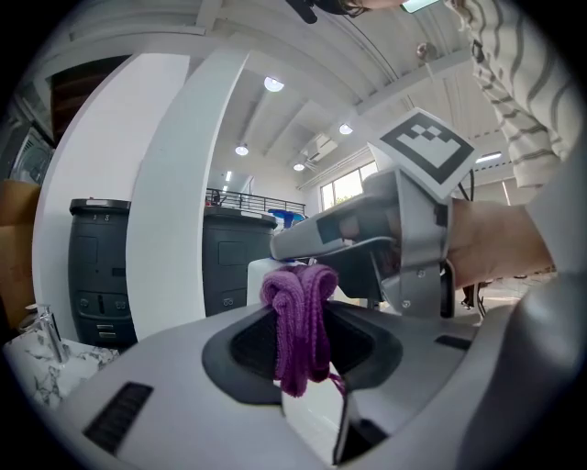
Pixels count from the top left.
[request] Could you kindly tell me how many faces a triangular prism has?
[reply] A triangular prism has five faces: two triangles and three quadrilaterals.
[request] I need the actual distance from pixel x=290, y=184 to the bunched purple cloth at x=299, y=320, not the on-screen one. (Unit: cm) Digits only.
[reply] 731.4
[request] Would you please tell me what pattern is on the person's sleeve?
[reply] The sleeve is light-coloured with dark stripes.
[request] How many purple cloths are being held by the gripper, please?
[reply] One purple cloth
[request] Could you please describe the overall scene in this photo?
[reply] A wide-angle view from a gripper shows a purple cloth held between its dark jaws, with a person's arm at the right. Behind it is a bright indoor space with white walls, a high white ceiling with lights, and dark grey cabinet-like units. A marble-patterned counter with a metal faucet is visible at the lower left.
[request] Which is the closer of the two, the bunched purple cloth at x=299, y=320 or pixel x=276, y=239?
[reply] bunched purple cloth at x=299, y=320
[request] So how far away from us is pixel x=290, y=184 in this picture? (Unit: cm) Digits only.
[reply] 690.0
